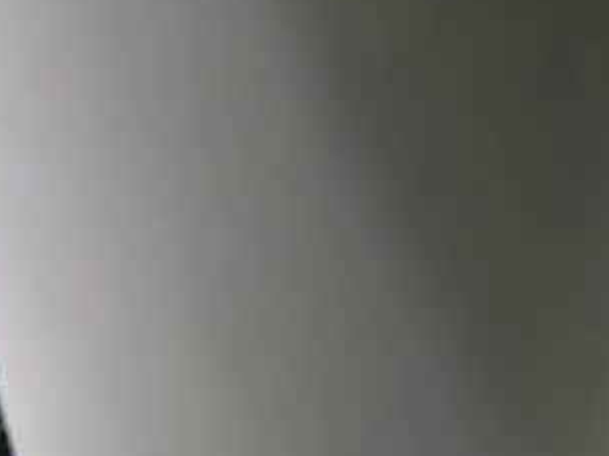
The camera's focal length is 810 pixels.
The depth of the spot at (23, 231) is 48 millimeters.
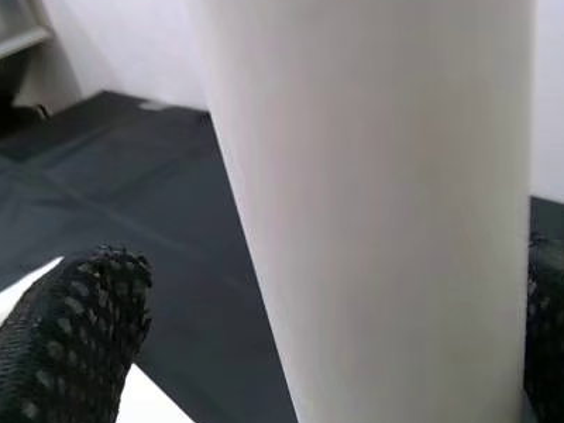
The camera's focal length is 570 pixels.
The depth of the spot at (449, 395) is 70 millimeters.
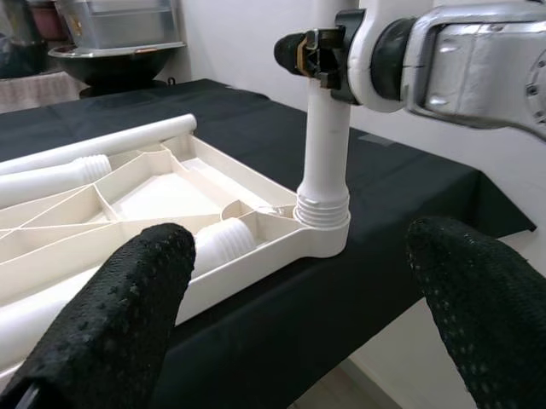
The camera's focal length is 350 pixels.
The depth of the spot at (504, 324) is 65 millimeters.
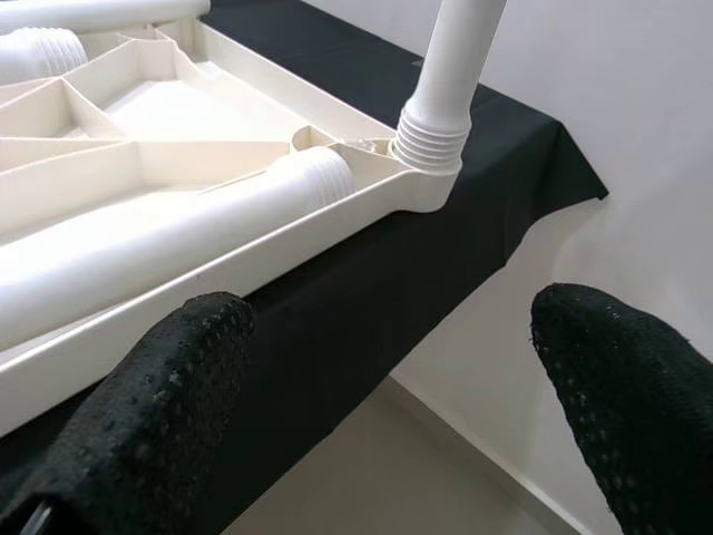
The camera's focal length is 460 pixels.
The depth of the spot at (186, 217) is 216 millimeters.
